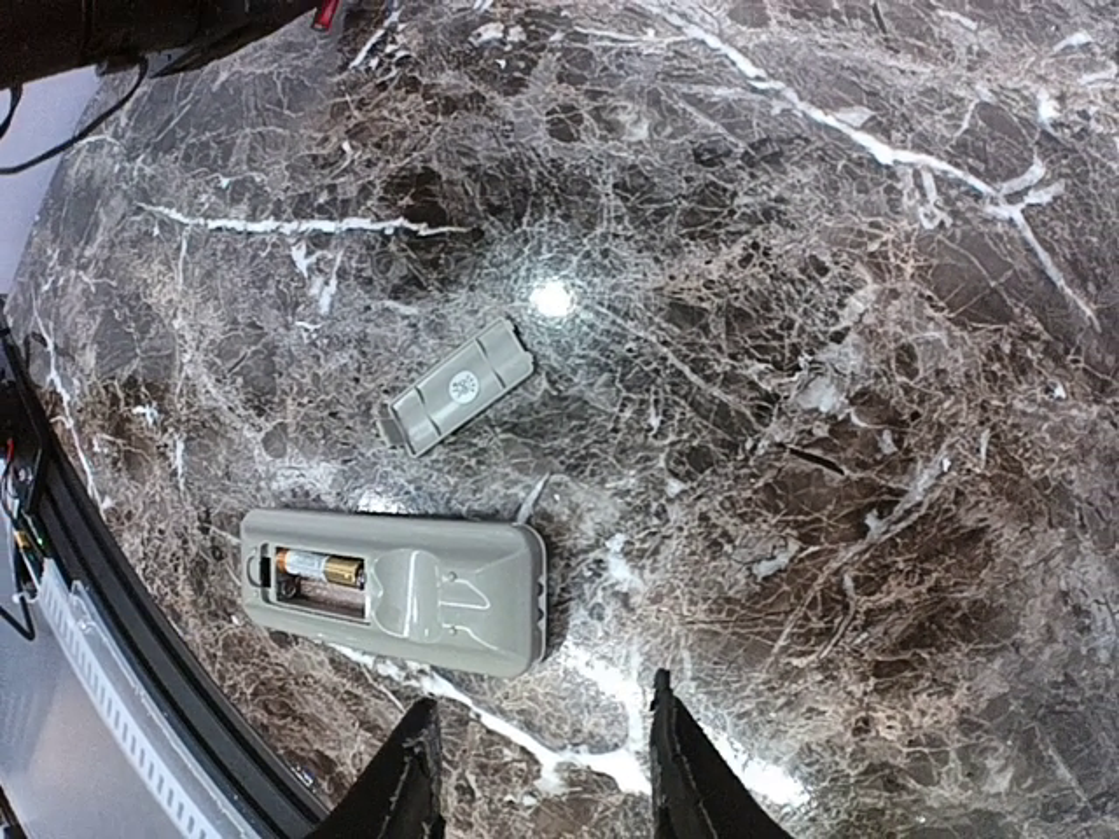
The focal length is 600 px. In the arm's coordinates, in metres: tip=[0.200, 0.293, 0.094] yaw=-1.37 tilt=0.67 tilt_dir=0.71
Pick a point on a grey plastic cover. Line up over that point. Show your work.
Grey plastic cover: pixel (457, 589)
Where the gripper would land: (650, 625)
Gap right in the picture: about -0.055 m
Gap up in the picture: about 0.011 m
Picture right, in the arm's axes = (cos(yaw), sin(yaw)) = (cos(-1.37), sin(-1.37)) = (0.199, -0.980)
Picture up, in the arm's axes = (-sin(yaw), cos(yaw)) = (0.980, 0.199)
Move = gap right * picture right + gap up * picture up = -0.055 * (0.199, -0.980) + 0.011 * (0.980, 0.199) = (0.000, 0.056) m
Target = tip + move = (0.200, 0.293) + (0.000, 0.056) = (0.200, 0.349) m
Distance to move = sqrt(0.000^2 + 0.056^2) = 0.056 m
Lined up before moving (within 0.02 m)? 0.056 >= 0.02, so no
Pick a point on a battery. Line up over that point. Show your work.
Battery: pixel (305, 563)
Where the gripper would land: (650, 625)
Gap right in the picture: about -0.121 m
Gap up in the picture: about 0.014 m
Picture right, in the arm's axes = (cos(yaw), sin(yaw)) = (cos(-1.37), sin(-1.37)) = (0.199, -0.980)
Picture up, in the arm's axes = (-sin(yaw), cos(yaw)) = (0.980, 0.199)
Move = gap right * picture right + gap up * picture up = -0.121 * (0.199, -0.980) + 0.014 * (0.980, 0.199) = (-0.010, 0.121) m
Target = tip + move = (0.200, 0.293) + (-0.010, 0.121) = (0.190, 0.414) m
Distance to move = sqrt((-0.010)^2 + 0.121^2) = 0.121 m
Lined up before moving (within 0.02 m)? 0.121 >= 0.02, so no
